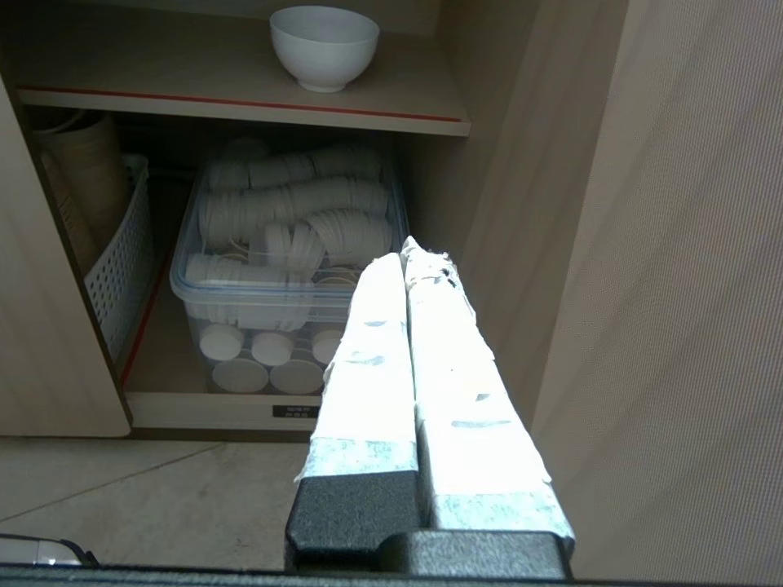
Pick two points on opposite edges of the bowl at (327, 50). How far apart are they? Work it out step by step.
Real span: about 10.4 cm
Edges: (271, 40), (372, 58)
Apparent span = sqrt((372 - 271)^2 + (58 - 40)^2) = 103 px
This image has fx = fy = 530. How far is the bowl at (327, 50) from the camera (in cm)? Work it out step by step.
Depth = focal length * real span / apparent span = 530 * 10.4 / 103 = 53.5 cm
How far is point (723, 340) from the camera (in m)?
0.239
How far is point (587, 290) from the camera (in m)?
0.339
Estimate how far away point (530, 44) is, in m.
0.395
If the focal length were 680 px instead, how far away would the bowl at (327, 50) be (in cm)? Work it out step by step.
Depth = focal length * real span / apparent span = 680 * 10.4 / 103 = 68.7 cm
